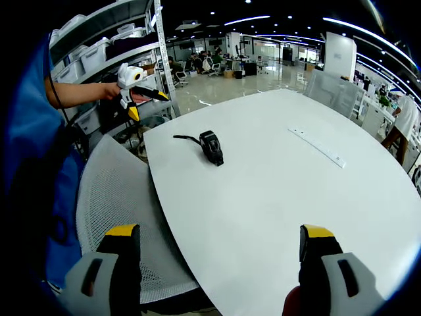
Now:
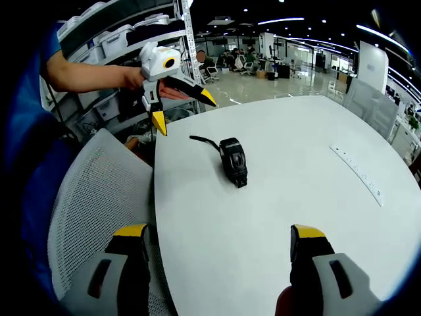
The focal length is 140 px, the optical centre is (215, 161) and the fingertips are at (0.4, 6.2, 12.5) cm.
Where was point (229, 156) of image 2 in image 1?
[208, 143]
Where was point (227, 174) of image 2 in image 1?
[208, 157]
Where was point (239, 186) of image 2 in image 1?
[218, 164]
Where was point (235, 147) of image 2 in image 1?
[211, 136]
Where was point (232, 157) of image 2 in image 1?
[210, 143]
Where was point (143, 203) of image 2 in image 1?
[146, 195]
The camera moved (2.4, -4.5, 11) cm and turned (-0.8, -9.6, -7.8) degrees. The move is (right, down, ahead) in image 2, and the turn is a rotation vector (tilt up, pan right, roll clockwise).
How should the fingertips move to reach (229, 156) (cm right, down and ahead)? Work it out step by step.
In image 1: (208, 143)
Lens distortion: small
With the camera's turn undone = (208, 143) rotated by (0.8, 9.6, 7.8) degrees = (234, 142)
Disparity in y = 142 − 156 = -14 px
Pixels from centre = 142 − 161 = -19 px
Depth = (focal length × move down − pixels from centre × move ahead) ÷ disparity = (140 × (-4.5) − (-19) × 11) ÷ (-14) = (-630 − (-209)) ÷ (-14) = -421 ÷ (-14) = 30.1 cm
Right of the camera = (x − centre x) × depth ÷ focal length = (229 − 215) × 30.1 ÷ 140 = 3.0 cm
Down from the camera = (y − centre y) × depth ÷ focal length = (156 − 161) × 30.1 ÷ 140 = -1.1 cm
From the fingertips = (right, down, depth) − fingertips = (3.0, -1.1, 30.1) − (0.4, 6.2, 12.5) = (2.6, -7.3, 17.6) cm
If I closed now, would that point be between the fingertips? no
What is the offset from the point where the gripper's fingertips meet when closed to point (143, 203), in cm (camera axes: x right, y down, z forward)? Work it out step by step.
In image 1: (146, 195)
Lens distortion: noticeable, but triangulation still works here
With the camera's turn undone = (146, 195) rotated by (0.8, 9.6, 7.8) degrees = (170, 183)
Disparity in x = 170 − 143 = 27 px
Pixels from centre = 170 − 215 = -45 px
Depth = (focal length × move right − pixels from centre × move ahead) ÷ disparity = (140 × 2.4 − (-45) × 11) ÷ 27 = (336 − (-495)) ÷ 27 = 831 ÷ 27 = 30.8 cm
Right of the camera ≈ -18.2 cm
Down from the camera ≈ 10.6 cm
From the fingertips = (right, down, depth) − fingertips = (-18.2, 10.6, 30.8) − (0.4, 6.2, 12.5) = (-18.6, 4.4, 18.3) cm
If I closed now, would that point be between the fingertips? no
